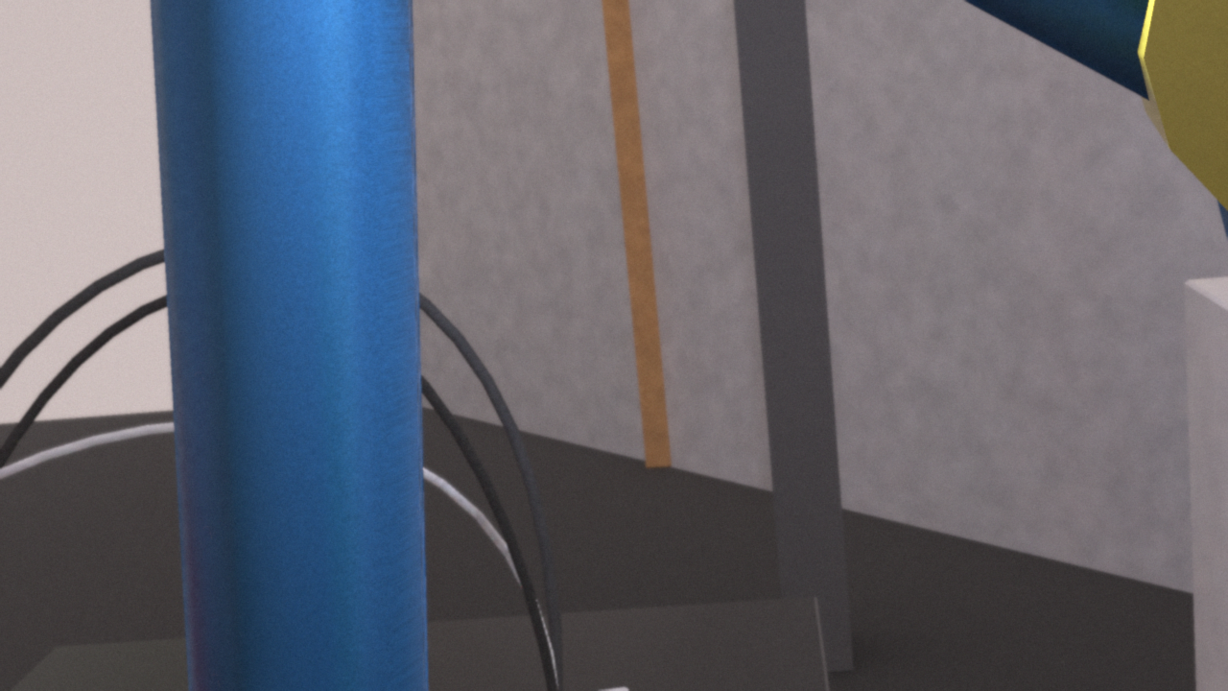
Along the camera's viewing axis, the point at column 1191, row 189 is 2.83m out.
Relative to the camera, the point at column 576, row 159 sits at a depth of 4.19m.
Judging by eye, the point at column 246, row 148 is 0.51m from the camera.
The image puts the point at column 933, row 133 at a depth of 3.25m.
